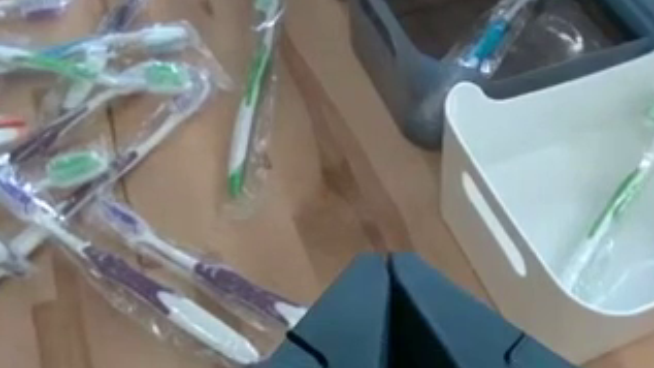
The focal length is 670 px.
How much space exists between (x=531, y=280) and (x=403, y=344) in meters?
0.22

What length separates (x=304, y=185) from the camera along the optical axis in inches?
15.60

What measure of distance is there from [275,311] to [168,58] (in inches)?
7.88

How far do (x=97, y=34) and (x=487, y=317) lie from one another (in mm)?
433

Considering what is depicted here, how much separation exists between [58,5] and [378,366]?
47.8cm

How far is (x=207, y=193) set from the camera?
15.38 inches

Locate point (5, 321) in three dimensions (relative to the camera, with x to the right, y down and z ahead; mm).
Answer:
(-164, 70, 343)

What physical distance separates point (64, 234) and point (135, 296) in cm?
5.3

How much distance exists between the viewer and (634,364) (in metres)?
0.33

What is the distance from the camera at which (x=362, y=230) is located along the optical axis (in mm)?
379

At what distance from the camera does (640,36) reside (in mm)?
447

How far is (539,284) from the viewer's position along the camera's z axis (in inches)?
11.58

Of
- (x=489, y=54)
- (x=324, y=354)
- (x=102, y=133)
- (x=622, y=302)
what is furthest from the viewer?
(x=489, y=54)

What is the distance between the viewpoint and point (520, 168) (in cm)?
39.9

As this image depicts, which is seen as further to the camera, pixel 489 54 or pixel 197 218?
pixel 489 54

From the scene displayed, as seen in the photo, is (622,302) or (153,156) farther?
(153,156)

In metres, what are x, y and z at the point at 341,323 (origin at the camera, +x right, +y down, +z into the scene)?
(0.002, 0.016, 0.078)

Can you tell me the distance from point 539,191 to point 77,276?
26.3cm

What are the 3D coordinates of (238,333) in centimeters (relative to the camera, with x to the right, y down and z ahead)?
(-4.3, 7.3, 33.1)

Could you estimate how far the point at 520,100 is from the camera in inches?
14.24

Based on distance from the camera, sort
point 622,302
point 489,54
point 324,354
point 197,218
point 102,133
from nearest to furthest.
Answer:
1. point 324,354
2. point 622,302
3. point 197,218
4. point 102,133
5. point 489,54

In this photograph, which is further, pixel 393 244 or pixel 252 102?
pixel 252 102

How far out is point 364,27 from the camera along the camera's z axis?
0.42 m
